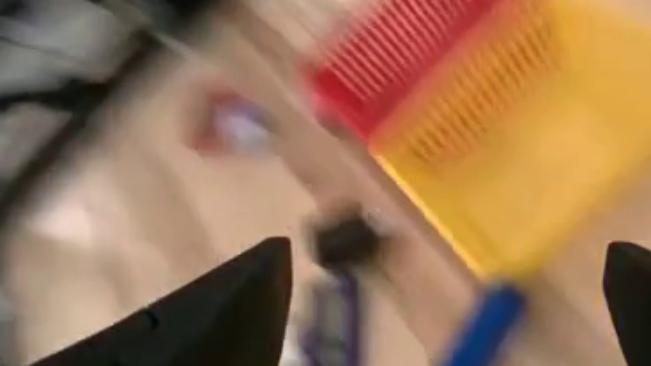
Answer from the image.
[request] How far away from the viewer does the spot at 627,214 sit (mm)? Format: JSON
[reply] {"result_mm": 298}
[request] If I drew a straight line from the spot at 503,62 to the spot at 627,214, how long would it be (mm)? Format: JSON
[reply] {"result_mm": 115}
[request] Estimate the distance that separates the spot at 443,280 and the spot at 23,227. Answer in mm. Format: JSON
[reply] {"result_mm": 498}
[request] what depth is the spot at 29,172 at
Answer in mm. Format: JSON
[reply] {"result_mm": 683}
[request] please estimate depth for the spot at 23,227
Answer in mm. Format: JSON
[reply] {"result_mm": 656}
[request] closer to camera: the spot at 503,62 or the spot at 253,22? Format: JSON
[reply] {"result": "spot at 503,62"}
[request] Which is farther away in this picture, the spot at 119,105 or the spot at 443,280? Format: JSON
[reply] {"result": "spot at 119,105"}
